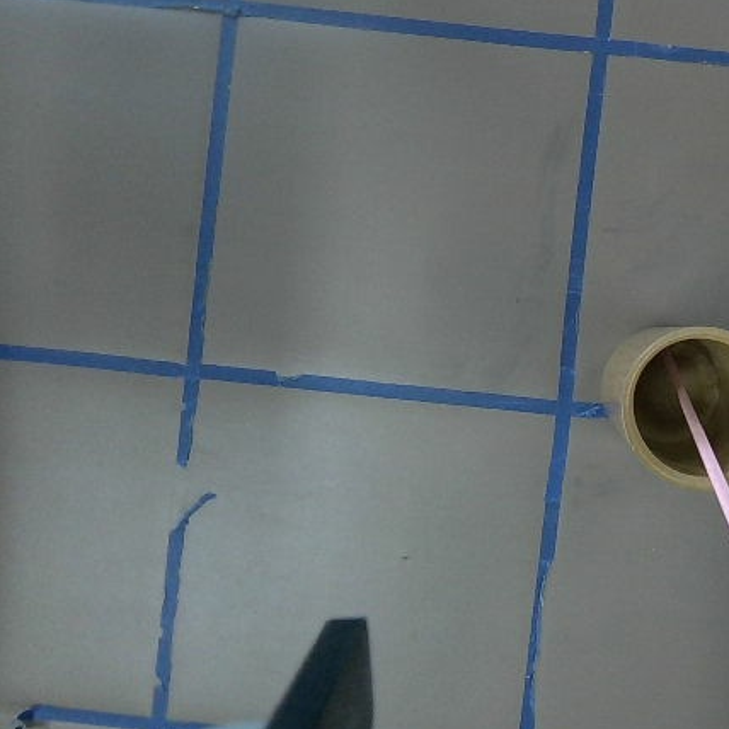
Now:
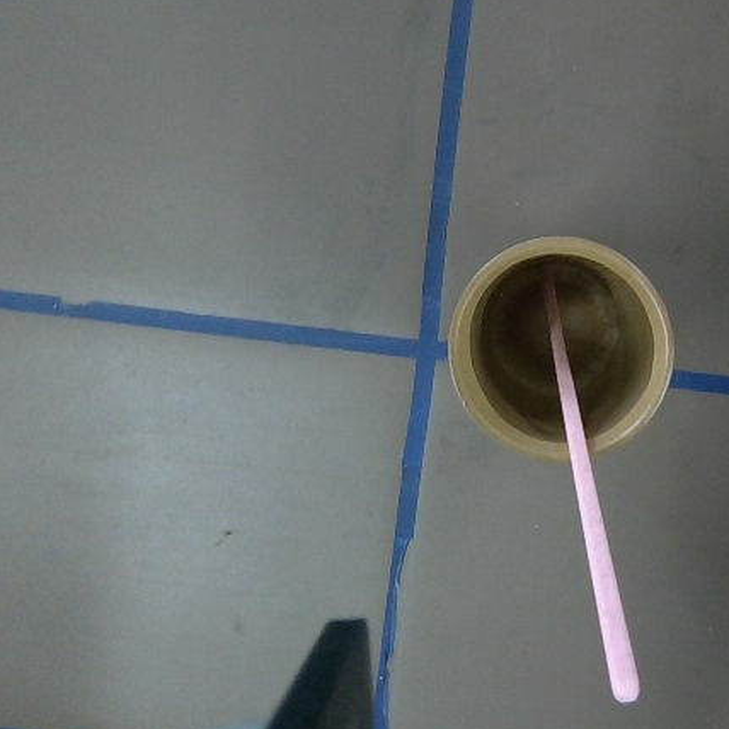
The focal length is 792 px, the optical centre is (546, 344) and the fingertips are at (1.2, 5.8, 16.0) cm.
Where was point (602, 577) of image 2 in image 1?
out of view
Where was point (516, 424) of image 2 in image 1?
[665, 463]
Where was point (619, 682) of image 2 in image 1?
out of view
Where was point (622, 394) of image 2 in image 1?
out of view
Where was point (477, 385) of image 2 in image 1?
[638, 432]
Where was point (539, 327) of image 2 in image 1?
[658, 390]
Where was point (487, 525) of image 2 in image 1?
[613, 548]
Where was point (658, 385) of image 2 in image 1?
out of view
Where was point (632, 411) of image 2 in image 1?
out of view
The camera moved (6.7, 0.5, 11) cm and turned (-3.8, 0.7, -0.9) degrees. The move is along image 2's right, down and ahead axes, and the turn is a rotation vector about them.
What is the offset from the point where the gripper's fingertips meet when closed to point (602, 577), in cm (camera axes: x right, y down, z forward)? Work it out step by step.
Match in image 1: out of view, so can't triangulate
Depth by eye ≈ 23.7 cm
Right of the camera = (x − centre x) × depth ÷ focal length = (602 − 546) × 23.7 ÷ 792 = 1.7 cm
Down from the camera = (y − centre y) × depth ÷ focal length = (577 − 344) × 23.7 ÷ 792 = 7.0 cm
Offset = (right, down, depth) − fingertips = (1.7, 7.0, 23.7) − (1.2, 5.8, 16.0) = (0.5, 1.2, 7.7) cm
If I closed now, would that point be between the fingertips? no
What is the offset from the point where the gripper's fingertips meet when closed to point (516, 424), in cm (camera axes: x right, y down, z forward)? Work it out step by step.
Match in image 1: (665, 463)
Lens distortion: small
With the camera's turn undone = (665, 463) rotated by (3.8, -0.7, 0.9) degrees = (653, 411)
Shift in x = 653 − 516 = 137 px
Pixels from centre = 653 − 546 = 107 px
Depth = (focal length × move right − pixels from centre × move ahead) ÷ shift = (792 × 6.7 − 107 × 11) ÷ 137 = (5306.4 − 1177) ÷ 137 = 4129.4 ÷ 137 = 30.1 cm
Right of the camera = (x − centre x) × depth ÷ focal length = (516 − 546) × 30.1 ÷ 792 = -1.1 cm
Down from the camera = (y − centre y) × depth ÷ focal length = (424 − 344) × 30.1 ÷ 792 = 3.0 cm
Offset = (right, down, depth) − fingertips = (-1.1, 3.0, 30.1) − (1.2, 5.8, 16.0) = (-2.3, -2.8, 14.1) cm
If I closed now, would that point be between the fingertips? no
